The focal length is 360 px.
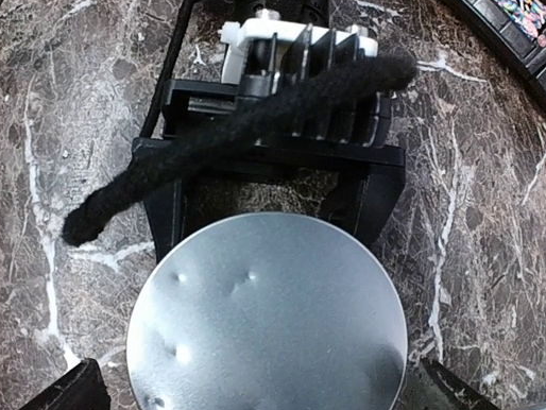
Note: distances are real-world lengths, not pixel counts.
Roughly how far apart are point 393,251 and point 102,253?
0.171 meters

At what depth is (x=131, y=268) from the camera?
18.9 cm

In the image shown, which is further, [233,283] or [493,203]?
[493,203]

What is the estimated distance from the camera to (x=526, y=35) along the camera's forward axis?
22.9 cm

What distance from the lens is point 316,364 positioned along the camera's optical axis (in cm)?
9.8

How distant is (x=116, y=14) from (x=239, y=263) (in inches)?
8.83

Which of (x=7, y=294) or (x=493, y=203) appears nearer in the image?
(x=7, y=294)

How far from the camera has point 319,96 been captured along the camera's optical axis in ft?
0.206

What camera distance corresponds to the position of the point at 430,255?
217mm

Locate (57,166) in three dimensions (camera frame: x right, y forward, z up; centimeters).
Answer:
(-13.1, 19.4, 2.3)

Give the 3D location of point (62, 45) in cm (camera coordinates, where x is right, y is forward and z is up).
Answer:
(-15.0, 21.3, 11.5)

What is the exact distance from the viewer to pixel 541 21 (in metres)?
0.287

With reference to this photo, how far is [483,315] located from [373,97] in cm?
21.4

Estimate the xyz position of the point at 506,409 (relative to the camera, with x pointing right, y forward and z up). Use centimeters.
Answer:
(17.2, 20.0, -14.9)

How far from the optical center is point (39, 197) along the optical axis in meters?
0.189

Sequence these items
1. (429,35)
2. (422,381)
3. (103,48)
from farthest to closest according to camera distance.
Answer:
(429,35)
(103,48)
(422,381)

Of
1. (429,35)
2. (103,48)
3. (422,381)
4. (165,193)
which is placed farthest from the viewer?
(429,35)

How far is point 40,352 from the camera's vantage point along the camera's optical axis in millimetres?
168

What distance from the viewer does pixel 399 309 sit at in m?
0.107

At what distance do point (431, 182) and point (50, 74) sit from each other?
271mm

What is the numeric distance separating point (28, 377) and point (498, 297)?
0.309 metres

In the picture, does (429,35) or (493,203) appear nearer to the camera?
(493,203)

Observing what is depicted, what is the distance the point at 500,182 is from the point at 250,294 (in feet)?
0.756
